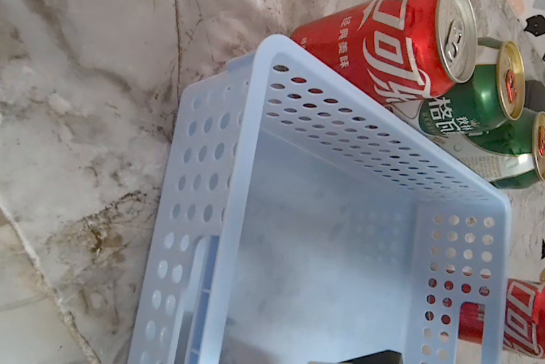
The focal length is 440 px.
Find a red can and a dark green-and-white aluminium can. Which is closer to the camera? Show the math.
Red can: pixel (398, 43), depth ≈ 25.3 cm
Dark green-and-white aluminium can: pixel (508, 153), depth ≈ 35.2 cm
Comparison: 25.3 < 35.2
Closer to the camera: red can
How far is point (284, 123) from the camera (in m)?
0.300
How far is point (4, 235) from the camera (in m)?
0.205
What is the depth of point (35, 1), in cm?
21.4
